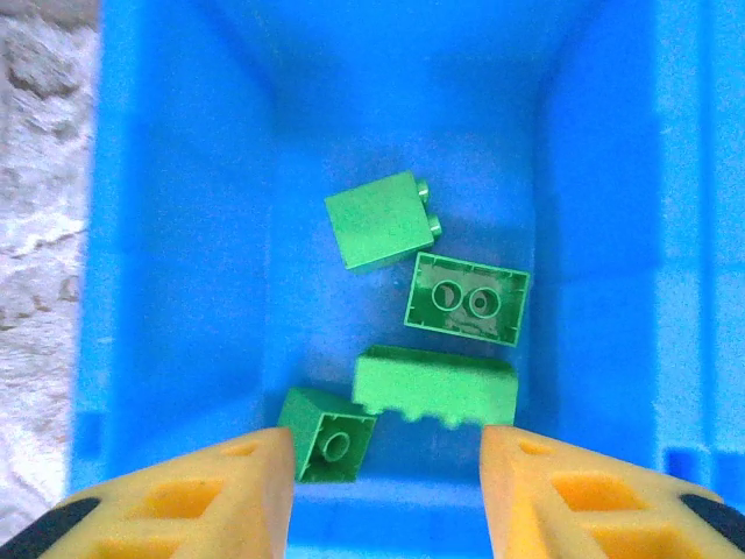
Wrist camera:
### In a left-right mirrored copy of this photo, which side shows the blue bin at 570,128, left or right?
left

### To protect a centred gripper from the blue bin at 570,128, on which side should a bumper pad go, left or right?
right

